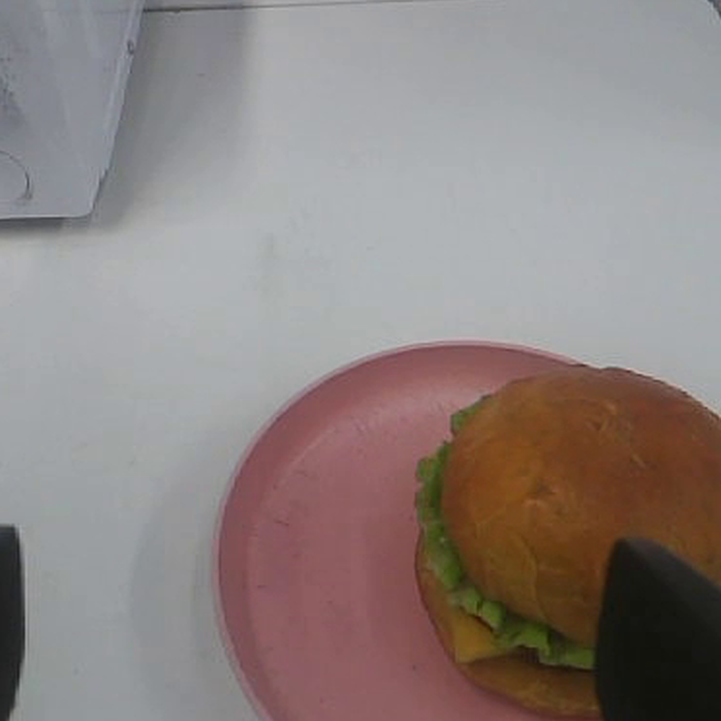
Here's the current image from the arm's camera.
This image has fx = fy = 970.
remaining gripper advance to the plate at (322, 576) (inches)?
8.6
